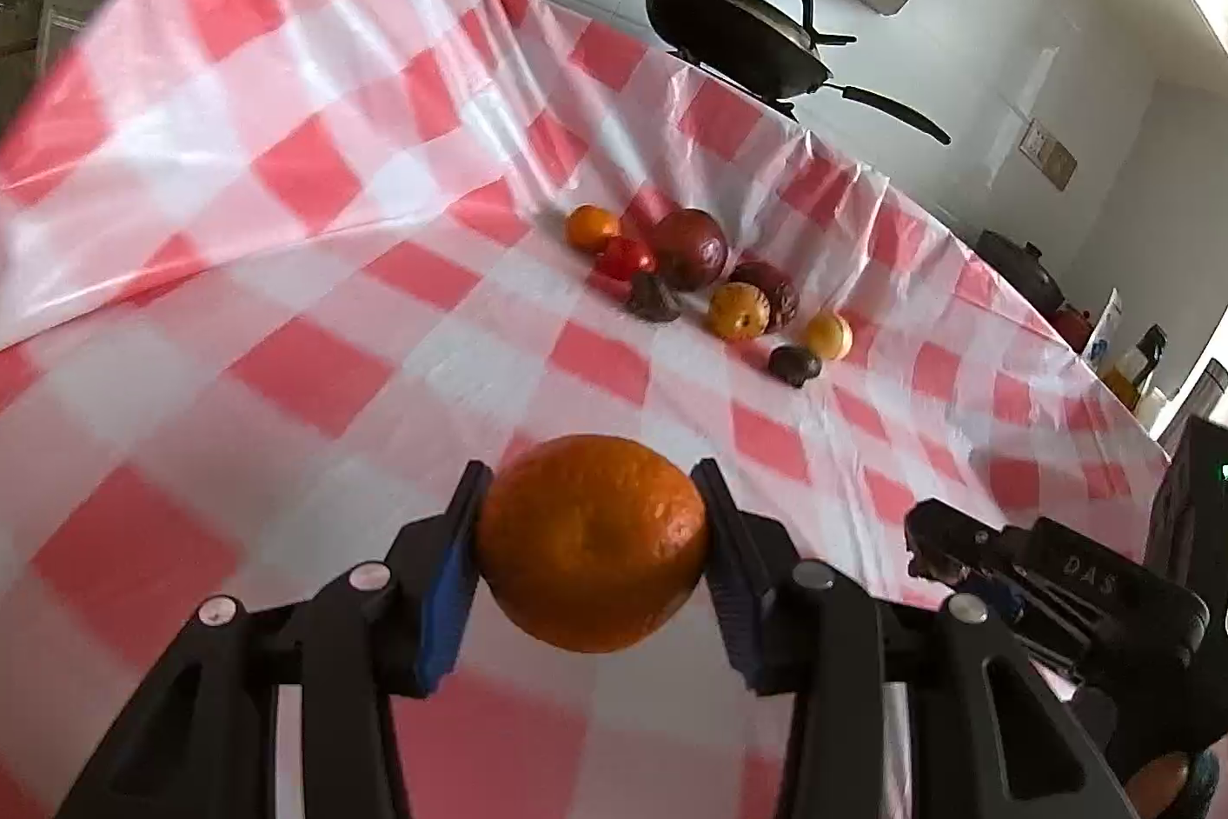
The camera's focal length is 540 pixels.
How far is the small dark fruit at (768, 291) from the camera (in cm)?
45.5
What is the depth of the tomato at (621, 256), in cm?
40.0
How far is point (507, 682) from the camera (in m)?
0.133
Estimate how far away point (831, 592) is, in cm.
7.0
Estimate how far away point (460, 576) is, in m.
0.089
